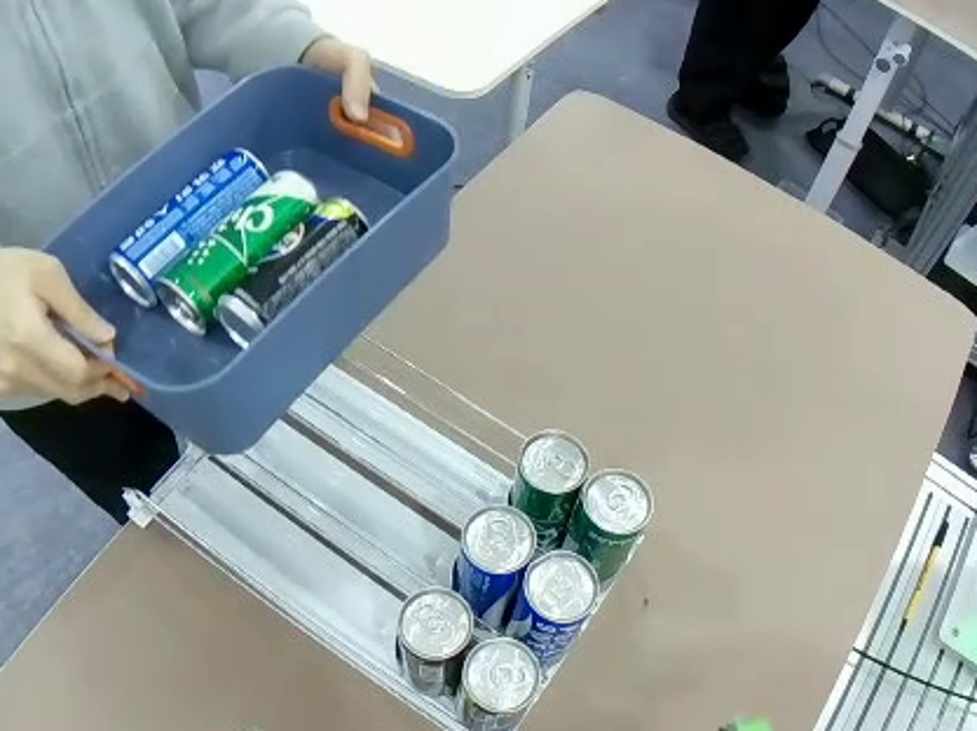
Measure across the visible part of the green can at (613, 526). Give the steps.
Physical size ≈ 4.9 cm
Endpoints: (578, 509), (638, 539)
Apparent size = √((638 - 578)² + (539 - 509)²) = 67 px
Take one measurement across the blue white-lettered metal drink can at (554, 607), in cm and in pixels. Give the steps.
Physical size ≈ 5.1 cm
Endpoints: (520, 585), (583, 625)
Apparent size = √((583 - 520)² + (625 - 585)²) = 75 px
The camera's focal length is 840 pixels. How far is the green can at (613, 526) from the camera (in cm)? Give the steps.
Depth = focal length · physical size / apparent size = 840 · 4.9 / 67 = 61.4 cm
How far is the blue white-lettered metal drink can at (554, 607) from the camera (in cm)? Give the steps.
Depth = focal length · physical size / apparent size = 840 · 5.1 / 75 = 57.1 cm
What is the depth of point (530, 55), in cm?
106.2
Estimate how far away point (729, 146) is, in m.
2.286
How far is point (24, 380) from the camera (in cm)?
46.8
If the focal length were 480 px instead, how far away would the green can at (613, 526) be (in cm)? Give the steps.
Depth = focal length · physical size / apparent size = 480 · 4.9 / 67 = 35.1 cm
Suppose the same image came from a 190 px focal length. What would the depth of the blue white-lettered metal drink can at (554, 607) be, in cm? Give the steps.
Depth = focal length · physical size / apparent size = 190 · 5.1 / 75 = 12.9 cm
